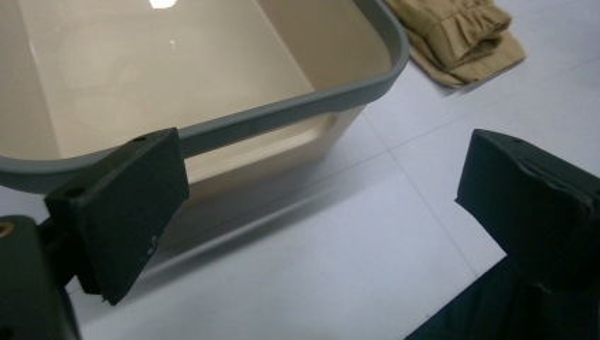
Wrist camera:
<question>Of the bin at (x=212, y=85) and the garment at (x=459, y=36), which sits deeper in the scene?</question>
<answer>the garment</answer>
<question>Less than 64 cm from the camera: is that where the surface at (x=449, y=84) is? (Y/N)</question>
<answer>Y</answer>
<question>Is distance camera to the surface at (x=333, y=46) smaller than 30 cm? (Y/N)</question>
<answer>Y</answer>
